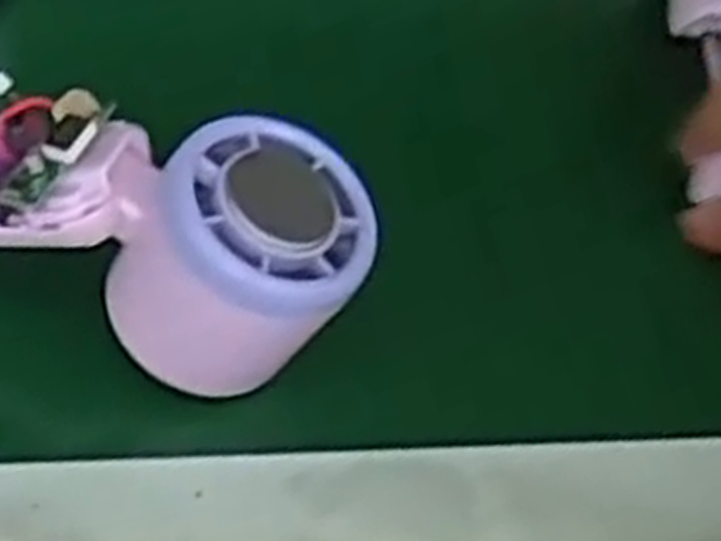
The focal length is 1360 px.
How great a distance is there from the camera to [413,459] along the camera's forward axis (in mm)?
362

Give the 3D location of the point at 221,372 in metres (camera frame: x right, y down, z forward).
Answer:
(-0.036, 0.027, 0.355)

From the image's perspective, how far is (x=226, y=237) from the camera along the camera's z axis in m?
0.329

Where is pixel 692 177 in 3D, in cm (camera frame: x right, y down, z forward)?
(9.4, -2.7, 43.0)

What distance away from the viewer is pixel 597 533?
34.9cm

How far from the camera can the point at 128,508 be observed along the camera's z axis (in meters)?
0.335

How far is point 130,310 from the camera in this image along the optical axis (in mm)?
357

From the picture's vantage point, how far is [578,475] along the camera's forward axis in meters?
0.362

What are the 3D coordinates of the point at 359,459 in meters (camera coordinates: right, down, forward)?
(-0.001, 0.049, 0.358)

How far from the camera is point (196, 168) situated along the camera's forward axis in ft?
1.106

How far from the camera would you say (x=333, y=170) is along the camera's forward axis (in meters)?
0.356

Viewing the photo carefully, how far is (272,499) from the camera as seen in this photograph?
1.124 ft
